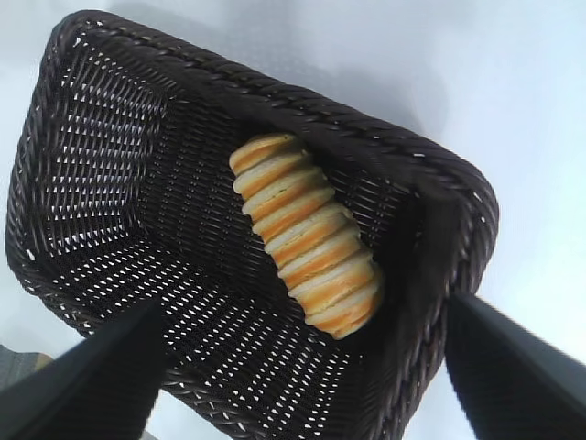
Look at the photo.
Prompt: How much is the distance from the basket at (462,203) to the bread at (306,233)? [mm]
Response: 110 millimetres

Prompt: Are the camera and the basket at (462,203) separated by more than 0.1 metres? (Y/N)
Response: Y

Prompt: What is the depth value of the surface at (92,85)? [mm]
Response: 332 millimetres

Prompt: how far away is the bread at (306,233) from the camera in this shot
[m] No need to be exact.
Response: 0.30 metres

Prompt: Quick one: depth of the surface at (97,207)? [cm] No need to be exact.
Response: 38 centimetres

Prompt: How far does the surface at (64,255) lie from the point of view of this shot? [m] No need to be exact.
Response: 0.35 metres

